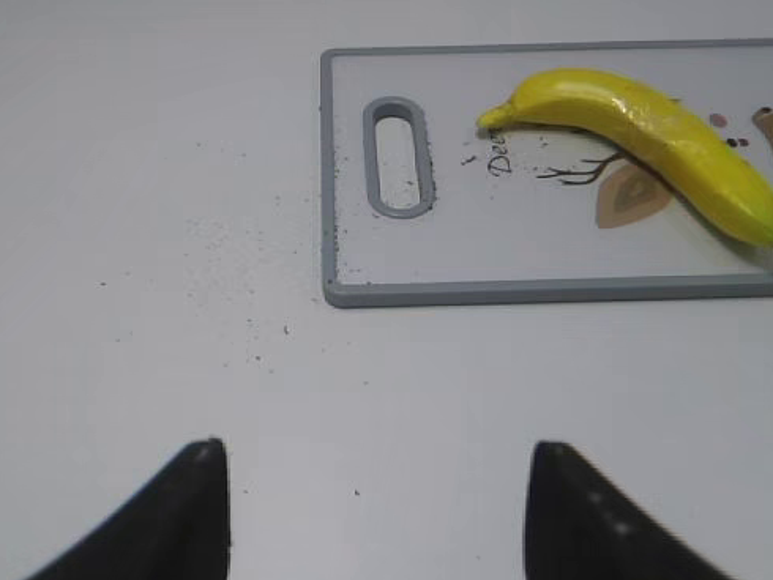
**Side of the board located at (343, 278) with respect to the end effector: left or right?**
left

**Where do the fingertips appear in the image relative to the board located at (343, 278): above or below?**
below

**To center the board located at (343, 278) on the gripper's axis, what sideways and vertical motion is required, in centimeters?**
1.6 left / 6.7 down

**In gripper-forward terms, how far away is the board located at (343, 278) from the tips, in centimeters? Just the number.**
29.7

